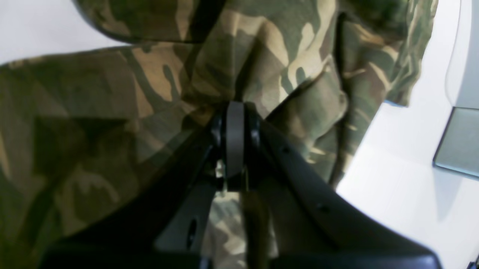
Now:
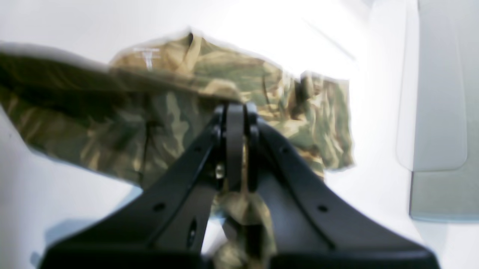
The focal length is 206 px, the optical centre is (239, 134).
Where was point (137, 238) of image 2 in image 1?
on the gripper
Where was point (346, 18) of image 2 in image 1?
out of view
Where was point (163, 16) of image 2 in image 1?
out of view
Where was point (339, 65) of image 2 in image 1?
out of view
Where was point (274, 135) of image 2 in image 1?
on the gripper
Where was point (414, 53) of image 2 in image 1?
out of view
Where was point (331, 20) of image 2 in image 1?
out of view
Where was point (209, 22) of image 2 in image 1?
out of view
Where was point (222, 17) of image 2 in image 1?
out of view
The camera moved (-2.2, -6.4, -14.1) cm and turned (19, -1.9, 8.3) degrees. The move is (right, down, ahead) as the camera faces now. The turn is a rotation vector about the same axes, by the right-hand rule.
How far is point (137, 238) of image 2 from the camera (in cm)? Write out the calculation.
Same point in image 1: it moves with the camera, so can't triangulate
Estimated depth ≈ 4.6 cm
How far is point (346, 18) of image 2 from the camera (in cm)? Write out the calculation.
Same point in image 1: out of view, so can't triangulate
Estimated depth ≈ 49.6 cm
